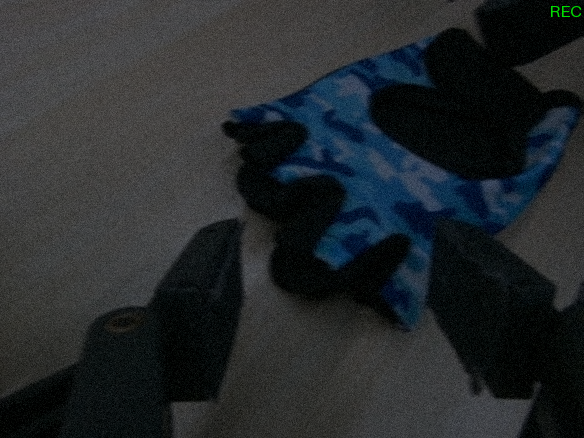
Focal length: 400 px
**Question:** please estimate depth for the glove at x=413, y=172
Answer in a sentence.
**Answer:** The camera is separated from the glove at x=413, y=172 by 4.9 inches.

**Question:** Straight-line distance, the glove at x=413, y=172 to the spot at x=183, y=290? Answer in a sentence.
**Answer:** The spot at x=183, y=290 lies at a distance from the glove at x=413, y=172 of about 3.3 inches.

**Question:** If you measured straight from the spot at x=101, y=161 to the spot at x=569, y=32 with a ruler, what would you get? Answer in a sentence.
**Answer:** The distance separating the spot at x=101, y=161 and the spot at x=569, y=32 is roughly 6.3 inches.

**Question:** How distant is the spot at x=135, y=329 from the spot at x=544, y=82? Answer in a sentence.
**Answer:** The vector from the spot at x=544, y=82 to the spot at x=135, y=329 has a length of 8.7 inches.

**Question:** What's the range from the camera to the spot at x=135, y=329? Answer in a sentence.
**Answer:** Along the camera's viewing axis, the spot at x=135, y=329 is 2.4 inches out.

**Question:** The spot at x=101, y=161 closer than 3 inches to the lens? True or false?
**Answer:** False.

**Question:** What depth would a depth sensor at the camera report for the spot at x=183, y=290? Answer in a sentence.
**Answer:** Along the camera's viewing axis, the spot at x=183, y=290 is 2.7 inches out.

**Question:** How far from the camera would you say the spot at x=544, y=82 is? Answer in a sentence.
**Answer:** The estimated depth of the spot at x=544, y=82 from the camera is 7.7 inches.

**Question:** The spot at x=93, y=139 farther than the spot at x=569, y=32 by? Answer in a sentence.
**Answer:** Along the optical axis, the spot at x=93, y=139 is offset behind the spot at x=569, y=32 by 0.9 inches.

